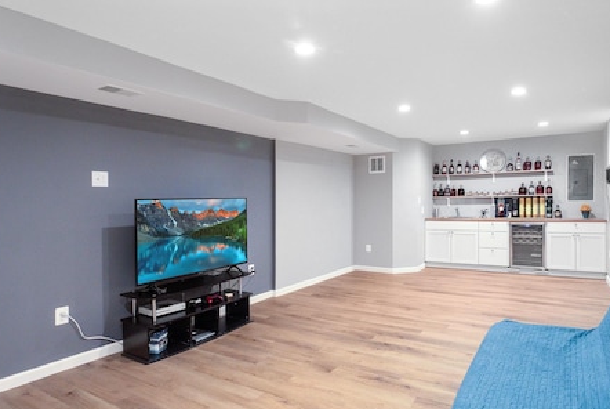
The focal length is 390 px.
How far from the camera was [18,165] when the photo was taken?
2907 mm

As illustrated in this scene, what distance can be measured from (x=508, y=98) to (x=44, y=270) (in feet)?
14.6

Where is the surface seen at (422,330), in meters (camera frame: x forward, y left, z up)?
(3.61, -1.14, -1.22)

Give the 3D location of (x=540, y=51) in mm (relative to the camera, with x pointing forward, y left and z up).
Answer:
(2776, -1708, 1098)

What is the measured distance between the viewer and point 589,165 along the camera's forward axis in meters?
6.06

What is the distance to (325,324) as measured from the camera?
3.95 meters

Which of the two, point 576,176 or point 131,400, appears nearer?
point 131,400

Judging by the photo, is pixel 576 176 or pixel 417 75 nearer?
pixel 417 75

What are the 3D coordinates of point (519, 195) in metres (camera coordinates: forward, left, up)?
(6.50, -3.72, 0.15)

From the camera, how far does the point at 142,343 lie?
125 inches

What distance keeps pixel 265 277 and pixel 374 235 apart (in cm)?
246

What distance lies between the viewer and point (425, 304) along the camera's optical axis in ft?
14.8

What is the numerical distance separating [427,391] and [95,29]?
309cm

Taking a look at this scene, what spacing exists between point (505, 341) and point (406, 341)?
1.38 meters

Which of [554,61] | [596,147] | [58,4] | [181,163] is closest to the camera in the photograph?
[58,4]

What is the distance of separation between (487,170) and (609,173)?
1.99 m

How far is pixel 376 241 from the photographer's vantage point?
6.72 metres

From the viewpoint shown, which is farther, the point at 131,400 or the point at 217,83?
the point at 217,83

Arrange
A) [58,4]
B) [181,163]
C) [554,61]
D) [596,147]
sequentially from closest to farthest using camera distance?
[58,4] → [554,61] → [181,163] → [596,147]

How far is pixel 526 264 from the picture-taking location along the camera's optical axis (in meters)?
6.21

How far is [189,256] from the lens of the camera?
3636 mm

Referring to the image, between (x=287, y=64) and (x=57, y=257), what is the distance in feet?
7.48

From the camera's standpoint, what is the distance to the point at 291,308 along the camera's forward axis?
14.9 feet
